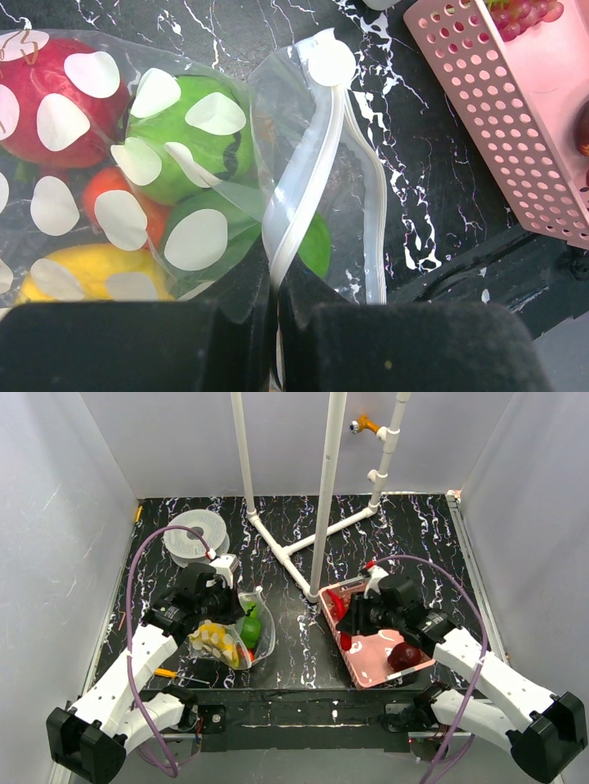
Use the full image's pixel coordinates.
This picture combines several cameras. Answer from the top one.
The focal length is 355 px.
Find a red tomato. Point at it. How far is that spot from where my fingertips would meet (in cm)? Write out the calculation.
Where the fingertips would meet: at (274, 242), depth ≈ 14.9 cm
Red tomato: at (47, 98), depth ≈ 16.7 cm
Ahead = object depth - fingertip depth = 16.7 - 14.9 = 1.8 cm
Right of the fingertips ≈ -10.9 cm
Down from the fingertips ≈ -6.6 cm
Total distance = √(ahead² + right² + down²) = √(1.8² + (-10.9)² + (-6.6)²) = 12.9 cm
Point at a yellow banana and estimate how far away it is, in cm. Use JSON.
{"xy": [95, 273], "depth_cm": 18.2}
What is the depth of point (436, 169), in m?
0.34
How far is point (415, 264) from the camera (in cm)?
35.1
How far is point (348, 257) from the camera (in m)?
0.33
